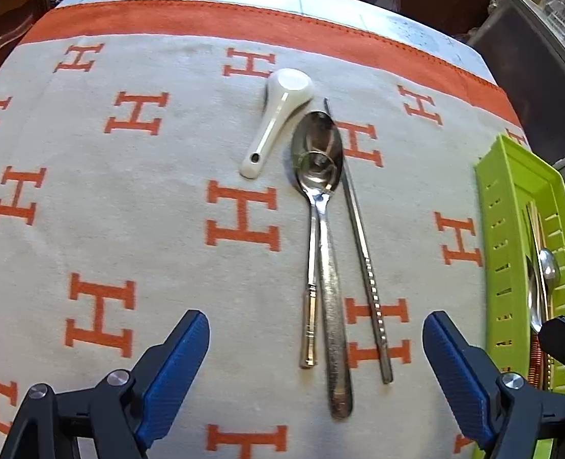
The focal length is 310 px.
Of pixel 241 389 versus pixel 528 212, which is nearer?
pixel 241 389

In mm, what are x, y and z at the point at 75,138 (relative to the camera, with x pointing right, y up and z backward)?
(-160, 69, -195)

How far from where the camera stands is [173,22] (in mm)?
261

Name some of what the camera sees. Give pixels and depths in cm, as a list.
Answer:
- white ceramic spoon (281, 116): 22.1 cm
- cloth (110, 192): 18.6 cm
- green tray (500, 213): 22.0 cm
- metal chopstick (362, 244): 20.6 cm

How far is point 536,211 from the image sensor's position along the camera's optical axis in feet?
0.855

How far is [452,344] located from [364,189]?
15.7 centimetres

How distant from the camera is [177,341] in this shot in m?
0.095

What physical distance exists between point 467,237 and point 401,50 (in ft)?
0.803

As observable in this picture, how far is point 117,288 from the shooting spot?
166 millimetres

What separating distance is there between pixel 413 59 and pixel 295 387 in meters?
0.370

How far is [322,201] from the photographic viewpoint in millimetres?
210

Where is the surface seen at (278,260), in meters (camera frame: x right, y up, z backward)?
(-0.002, -0.019, -0.193)

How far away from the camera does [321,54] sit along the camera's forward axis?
0.921 ft

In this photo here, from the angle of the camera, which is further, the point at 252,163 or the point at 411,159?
the point at 411,159

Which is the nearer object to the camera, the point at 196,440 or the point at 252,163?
the point at 196,440

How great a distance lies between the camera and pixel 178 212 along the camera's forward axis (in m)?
0.191

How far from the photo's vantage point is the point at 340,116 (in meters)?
0.250

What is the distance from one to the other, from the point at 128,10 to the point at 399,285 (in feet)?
1.290
